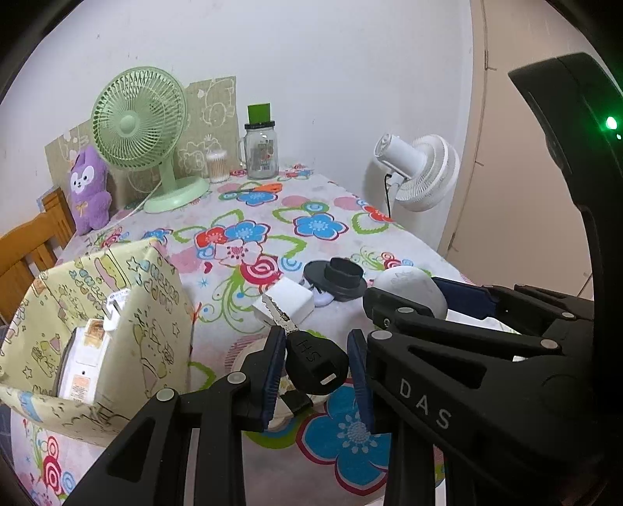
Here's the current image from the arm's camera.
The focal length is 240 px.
black-headed key (x, y): (312, 356)
far object point (172, 187) vs point (368, 285): Point (172, 187).
